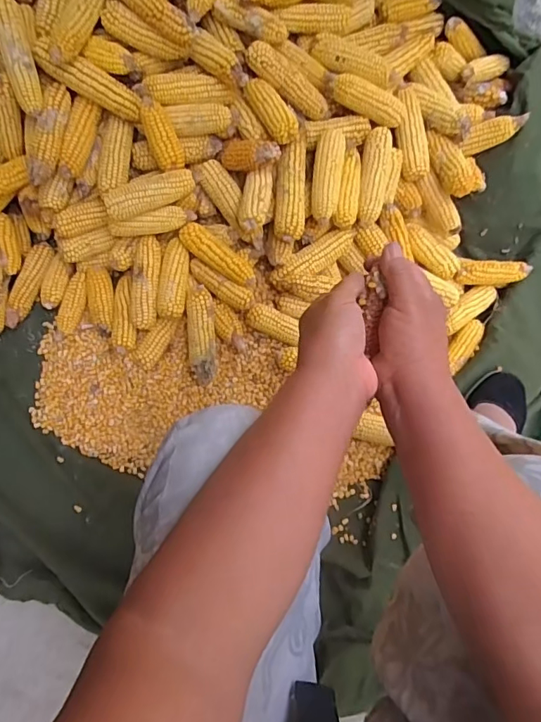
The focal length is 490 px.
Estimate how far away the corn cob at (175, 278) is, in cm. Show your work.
Opposite edges: (178, 238), (168, 319)
Real size ~ 13.3 cm
Apparent size = sqrt((178 - 168)**2 + (319 - 238)**2) = 82 px
Distance = focal length * real size / apparent size = 490 * 13.3 / 82 = 79.5 cm
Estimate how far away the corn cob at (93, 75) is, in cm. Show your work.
Opposite edges: (33, 47), (140, 110)
Real size ~ 18.2 cm
Apparent size = sqrt((140 - 33)**2 + (110 - 47)**2) = 124 px
Distance = focal length * real size / apparent size = 490 * 18.2 / 124 = 71.9 cm
